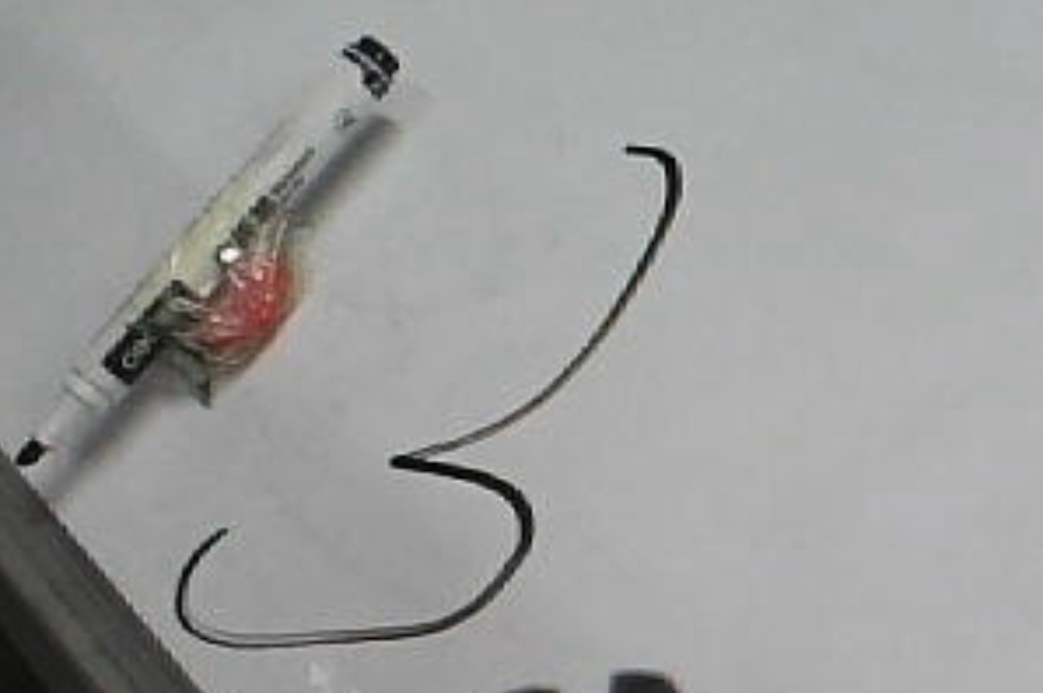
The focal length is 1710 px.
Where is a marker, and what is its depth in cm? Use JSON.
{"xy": [306, 145], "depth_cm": 43.7}
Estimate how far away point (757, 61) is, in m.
0.426
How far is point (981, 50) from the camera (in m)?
0.401
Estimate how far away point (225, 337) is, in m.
0.431
